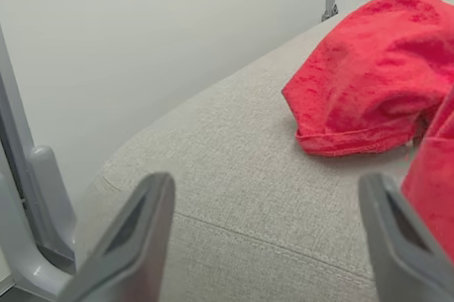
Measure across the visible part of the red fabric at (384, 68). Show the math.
Physical size ≈ 16.6 cm
Edges: (316, 153), (440, 0)
Size in the image = √((440 − 316)² + (153 − 0)²) = 197 px
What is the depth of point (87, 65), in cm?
75.8
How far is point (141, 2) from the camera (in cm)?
82.8
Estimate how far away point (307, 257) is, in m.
0.344
